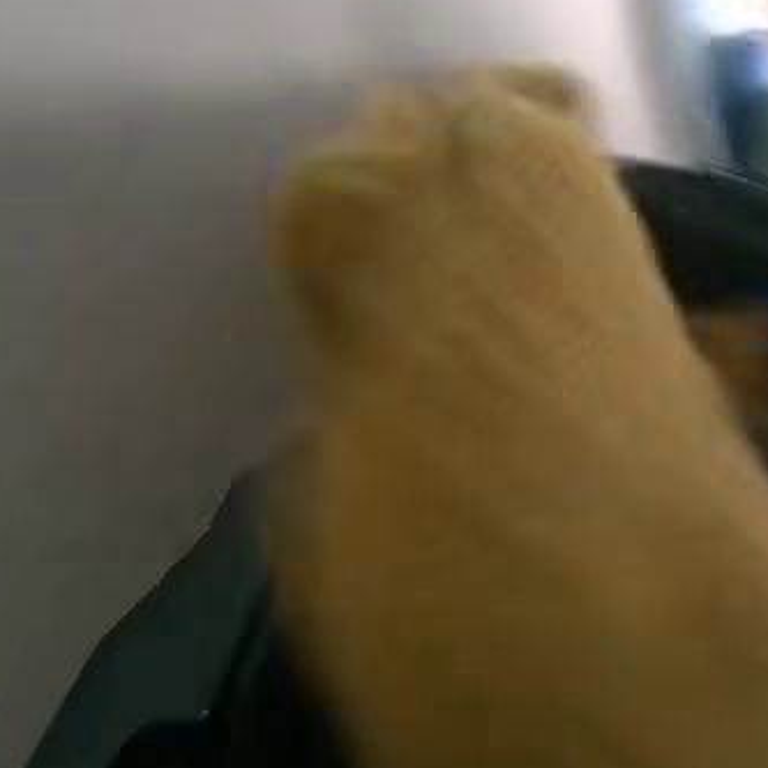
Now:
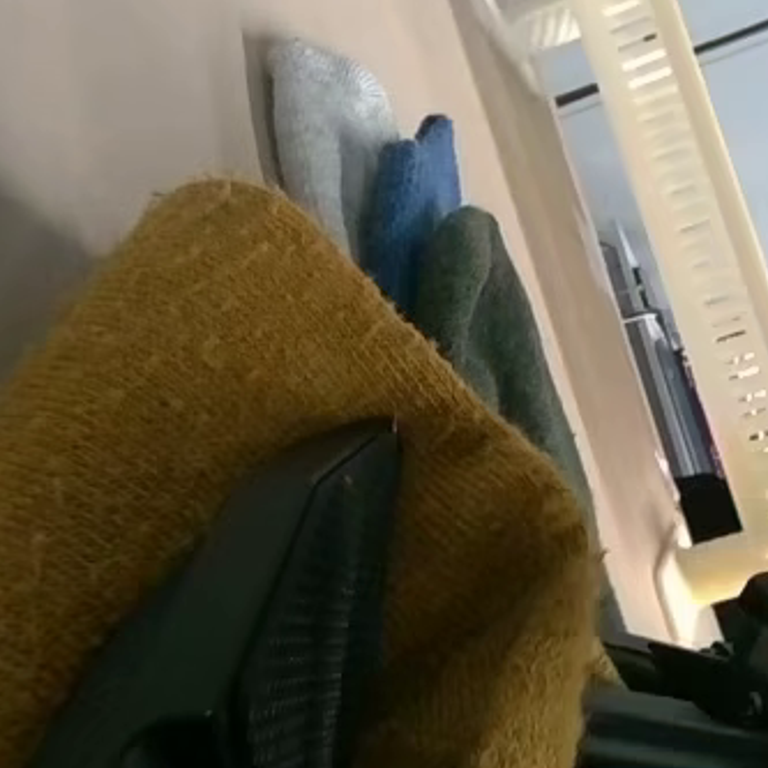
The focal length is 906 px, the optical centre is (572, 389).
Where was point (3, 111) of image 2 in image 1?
[517, 23]
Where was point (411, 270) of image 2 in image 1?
[735, 141]
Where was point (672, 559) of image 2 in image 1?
out of view
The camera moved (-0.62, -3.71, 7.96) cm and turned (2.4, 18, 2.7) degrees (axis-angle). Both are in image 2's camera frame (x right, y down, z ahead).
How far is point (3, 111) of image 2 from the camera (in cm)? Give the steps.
Match in image 1: (517, 23)
Lens distortion: too large to triangulate
Depth ≈ 11.3 cm
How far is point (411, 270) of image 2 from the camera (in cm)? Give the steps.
Match in image 1: (735, 141)
Lens distortion: small
Corrected for the turn = (735, 141) rotated by (-2.4, -18, -2.7) degrees = (437, 182)
Disparity in y = 182 − 270 = -88 px
Pixels from centre = 182 − 389 = -207 px
Depth = (focal length × move down − pixels from centre × move ahead) ÷ disparity = (906 × (-3.71) − (-207) × 7.96) ÷ (-88) = (-3361.26 − (-1647.72)) ÷ (-88) = -1713.54 ÷ (-88) = 19.5 cm
